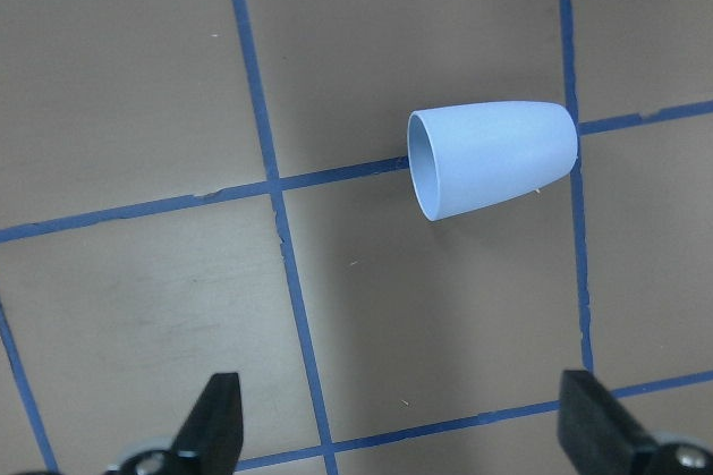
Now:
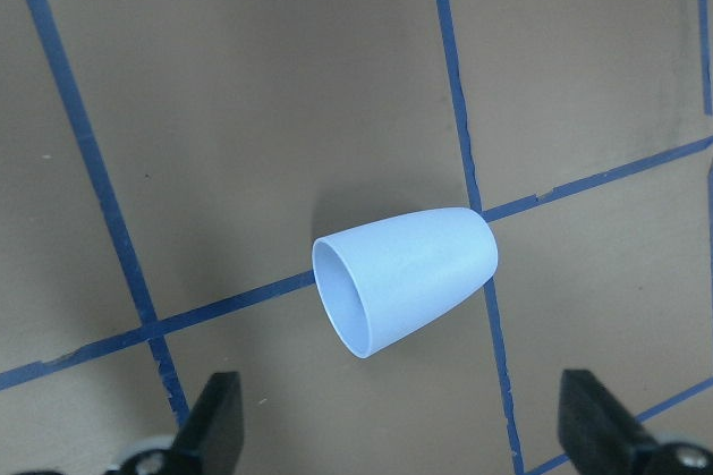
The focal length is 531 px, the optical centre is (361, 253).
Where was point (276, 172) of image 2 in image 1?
[387, 65]
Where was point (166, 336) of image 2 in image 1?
[284, 192]
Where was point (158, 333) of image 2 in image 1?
[278, 189]
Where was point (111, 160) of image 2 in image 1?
[259, 42]
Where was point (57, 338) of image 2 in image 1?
[206, 179]
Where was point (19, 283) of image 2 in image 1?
[185, 132]
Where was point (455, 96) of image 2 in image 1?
[562, 8]
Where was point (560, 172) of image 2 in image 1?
[669, 94]
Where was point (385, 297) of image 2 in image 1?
[459, 166]
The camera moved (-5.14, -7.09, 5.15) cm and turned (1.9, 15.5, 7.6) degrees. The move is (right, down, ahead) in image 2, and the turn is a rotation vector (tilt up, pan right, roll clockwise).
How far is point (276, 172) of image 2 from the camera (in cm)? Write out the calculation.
Match in image 1: (387, 65)
Lens distortion: small
With the camera's turn undone = (387, 65) rotated by (-1.9, -15.5, -7.6) degrees = (217, 87)
Disparity in y = 87 − 172 = -85 px
Pixels from centre = 87 − 253 = -166 px
Depth = (focal length × move down − pixels from centre × move ahead) ÷ disparity = (531 × (-7.09) − (-166) × 5.15) ÷ (-85) = (-3764.79 − (-854.9)) ÷ (-85) = -2909.89 ÷ (-85) = 34.2 cm
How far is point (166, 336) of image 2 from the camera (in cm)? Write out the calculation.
Match in image 1: (284, 192)
Lens distortion: small
With the camera's turn undone = (284, 192) rotated by (-1.9, -15.5, -7.6) degrees = (121, 227)
Disparity in y = 227 − 336 = -109 px
Pixels from centre = 227 − 253 = -26 px
Depth = (focal length × move down − pixels from centre × move ahead) ÷ disparity = (531 × (-7.09) − (-26) × 5.15) ÷ (-109) = (-3764.79 − (-133.9)) ÷ (-109) = -3630.89 ÷ (-109) = 33.3 cm
